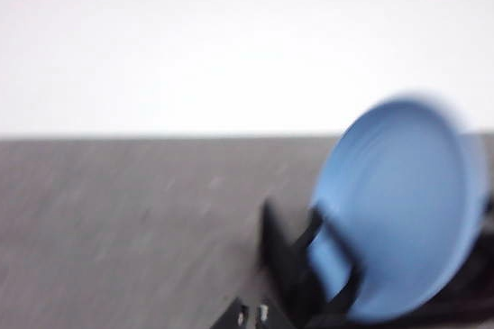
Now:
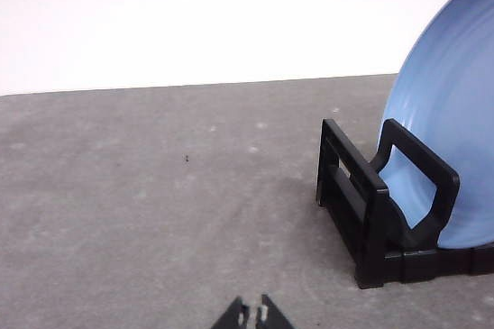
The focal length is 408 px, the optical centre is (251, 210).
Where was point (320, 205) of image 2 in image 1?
[261, 266]
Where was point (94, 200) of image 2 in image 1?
[58, 258]
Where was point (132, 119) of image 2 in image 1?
[95, 172]
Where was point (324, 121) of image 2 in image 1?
[266, 199]
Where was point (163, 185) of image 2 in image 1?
[123, 243]
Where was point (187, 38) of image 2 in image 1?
[149, 96]
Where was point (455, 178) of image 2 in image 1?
[364, 262]
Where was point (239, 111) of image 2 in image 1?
[195, 168]
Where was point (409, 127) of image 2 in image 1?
[335, 204]
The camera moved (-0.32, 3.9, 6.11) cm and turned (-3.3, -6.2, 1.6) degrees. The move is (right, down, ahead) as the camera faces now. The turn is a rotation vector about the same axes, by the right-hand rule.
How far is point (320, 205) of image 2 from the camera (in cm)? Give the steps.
Same point in image 1: (261, 266)
Lens distortion: small
With the camera's turn undone = (261, 266) rotated by (3.3, 6.2, -1.6) degrees = (307, 242)
Disparity in y = 242 - 205 = 37 px
Pixels from centre = 242 - 210 = 32 px
Depth = (focal length * move down - pixels from centre * move ahead) / disparity = (408 * 3.9 - 32 * 6.11) / 37 = (1591.2 - 195.52) / 37 = 1395.68 / 37 = 37.7 cm
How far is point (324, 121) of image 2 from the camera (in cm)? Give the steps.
Same point in image 1: (266, 199)
Lens distortion: small
With the camera's turn undone = (266, 199) rotated by (3.3, 6.2, -1.6) degrees = (310, 174)
Disparity in y = 174 - 121 = 53 px
Pixels from centre = 174 - 210 = -36 px
Depth = (focal length * move down - pixels from centre * move ahead) / disparity = (408 * 3.9 - (-36) * 6.11) / 53 = (1591.2 - (-219.96)) / 53 = 1811.16 / 53 = 34.2 cm
